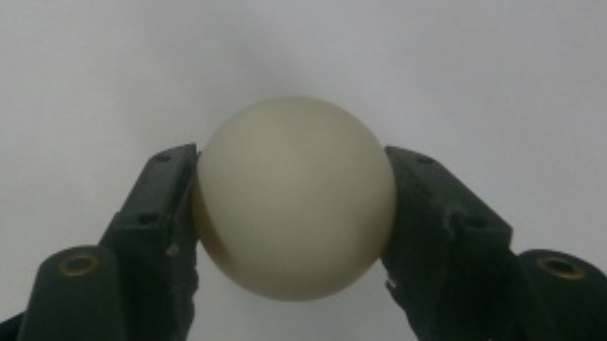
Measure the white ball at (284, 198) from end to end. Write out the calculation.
Actual span ≈ 3.9 cm
Edge pixels: (193, 198), (396, 198)
Apparent span = 396 - 193 = 203 px
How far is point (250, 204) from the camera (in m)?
0.084
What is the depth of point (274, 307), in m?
0.232
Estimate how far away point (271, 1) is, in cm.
27.7
